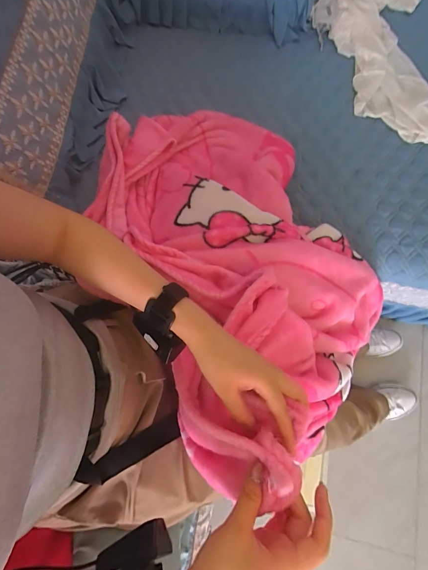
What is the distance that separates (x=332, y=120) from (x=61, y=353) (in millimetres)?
806

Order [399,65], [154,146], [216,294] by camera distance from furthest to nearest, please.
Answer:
1. [399,65]
2. [154,146]
3. [216,294]

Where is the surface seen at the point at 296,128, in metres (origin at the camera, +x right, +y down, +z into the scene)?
(0.202, -0.393, 0.772)

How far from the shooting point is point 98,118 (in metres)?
0.766

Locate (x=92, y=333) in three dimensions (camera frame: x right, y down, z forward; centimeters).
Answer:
(-15.2, 5.7, 38.9)

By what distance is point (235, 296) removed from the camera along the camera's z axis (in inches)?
18.89

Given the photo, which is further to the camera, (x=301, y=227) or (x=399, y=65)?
(x=399, y=65)

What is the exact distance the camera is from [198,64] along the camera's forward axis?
78.9cm

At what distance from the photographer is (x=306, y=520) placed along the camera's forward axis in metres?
0.307

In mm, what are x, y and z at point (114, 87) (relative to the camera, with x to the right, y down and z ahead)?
(-268, -535, 784)

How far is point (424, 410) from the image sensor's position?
1.052m

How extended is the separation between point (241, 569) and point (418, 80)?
40.47 inches

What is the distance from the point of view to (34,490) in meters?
0.290

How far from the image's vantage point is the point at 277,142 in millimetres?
715

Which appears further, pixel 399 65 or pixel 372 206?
pixel 399 65

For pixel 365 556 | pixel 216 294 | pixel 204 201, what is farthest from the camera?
pixel 365 556

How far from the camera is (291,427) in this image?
0.330 meters

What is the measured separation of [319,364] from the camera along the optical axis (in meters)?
0.542

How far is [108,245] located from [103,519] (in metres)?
0.331

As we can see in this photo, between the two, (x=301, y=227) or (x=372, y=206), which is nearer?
(x=301, y=227)

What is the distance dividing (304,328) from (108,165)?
52.8 cm

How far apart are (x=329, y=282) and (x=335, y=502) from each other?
2.340ft

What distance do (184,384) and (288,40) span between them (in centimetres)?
92.0
